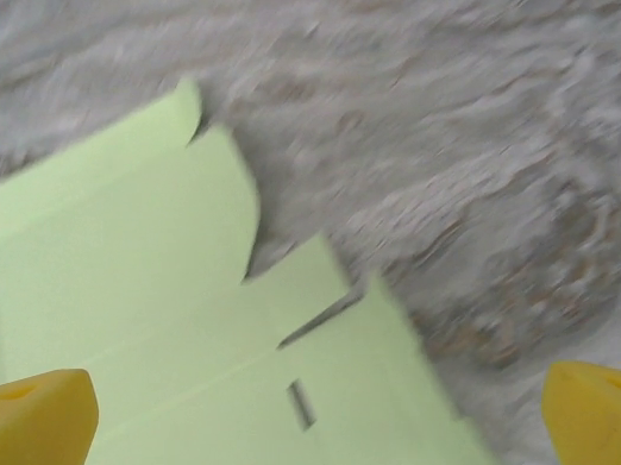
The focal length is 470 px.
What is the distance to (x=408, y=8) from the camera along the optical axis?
0.293 metres

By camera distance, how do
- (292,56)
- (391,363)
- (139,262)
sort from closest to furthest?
1. (391,363)
2. (139,262)
3. (292,56)

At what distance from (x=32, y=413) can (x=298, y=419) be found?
151 mm

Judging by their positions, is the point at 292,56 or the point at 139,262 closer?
the point at 139,262

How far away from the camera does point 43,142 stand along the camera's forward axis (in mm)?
318

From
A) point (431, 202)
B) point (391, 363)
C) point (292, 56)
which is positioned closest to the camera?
point (391, 363)

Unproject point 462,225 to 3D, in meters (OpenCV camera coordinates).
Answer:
(0.075, -0.004, 0.229)

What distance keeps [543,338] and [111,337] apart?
0.212 m

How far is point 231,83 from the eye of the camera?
0.987 ft

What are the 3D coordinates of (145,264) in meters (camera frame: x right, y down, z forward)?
(-0.092, 0.018, 0.261)

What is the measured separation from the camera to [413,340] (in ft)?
0.701

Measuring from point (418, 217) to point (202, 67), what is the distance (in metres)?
0.183

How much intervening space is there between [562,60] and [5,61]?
40.3 centimetres

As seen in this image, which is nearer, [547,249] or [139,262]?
[547,249]

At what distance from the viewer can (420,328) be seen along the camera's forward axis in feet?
0.706

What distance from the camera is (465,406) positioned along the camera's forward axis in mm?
199

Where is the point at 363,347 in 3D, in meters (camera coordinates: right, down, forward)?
(0.025, 0.053, 0.218)

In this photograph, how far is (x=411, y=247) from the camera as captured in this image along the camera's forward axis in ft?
0.758

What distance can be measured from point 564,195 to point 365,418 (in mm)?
142

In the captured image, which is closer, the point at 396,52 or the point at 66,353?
the point at 66,353

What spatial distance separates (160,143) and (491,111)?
20.0cm

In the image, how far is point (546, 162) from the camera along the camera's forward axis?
0.761 feet

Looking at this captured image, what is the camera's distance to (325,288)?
233 mm
